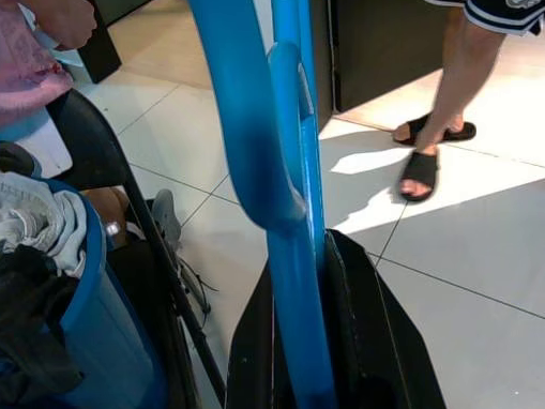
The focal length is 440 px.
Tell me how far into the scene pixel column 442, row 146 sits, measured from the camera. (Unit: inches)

53.9 inches

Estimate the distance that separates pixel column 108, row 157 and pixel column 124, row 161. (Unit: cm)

2.4 centimetres

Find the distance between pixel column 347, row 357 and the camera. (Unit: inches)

2.8 inches

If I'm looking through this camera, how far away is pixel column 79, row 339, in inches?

14.2 inches

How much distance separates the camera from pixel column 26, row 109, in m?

0.528 metres

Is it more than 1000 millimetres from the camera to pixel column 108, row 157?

nope

